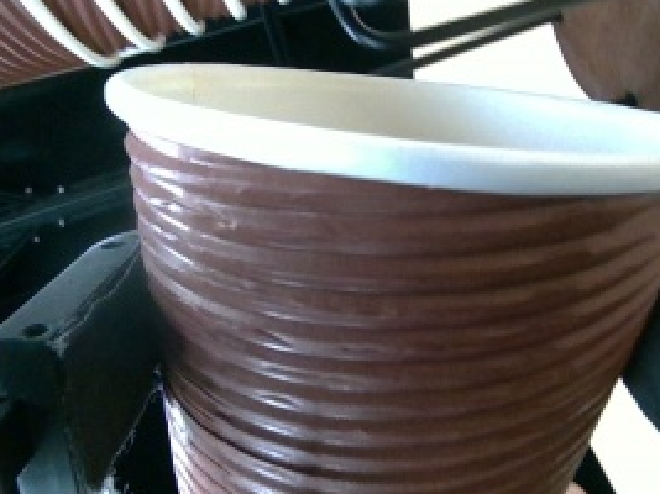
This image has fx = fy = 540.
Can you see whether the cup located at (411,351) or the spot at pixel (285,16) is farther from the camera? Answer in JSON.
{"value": "spot at pixel (285,16)"}
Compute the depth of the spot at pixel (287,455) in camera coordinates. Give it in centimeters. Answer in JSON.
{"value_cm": 6.4}
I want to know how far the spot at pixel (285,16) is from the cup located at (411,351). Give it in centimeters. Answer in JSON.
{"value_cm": 141.0}
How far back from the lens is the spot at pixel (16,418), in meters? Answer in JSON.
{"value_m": 0.064}
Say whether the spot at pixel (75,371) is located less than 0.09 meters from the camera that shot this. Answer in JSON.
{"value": true}
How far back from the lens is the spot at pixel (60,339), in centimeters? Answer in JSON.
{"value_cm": 6.3}
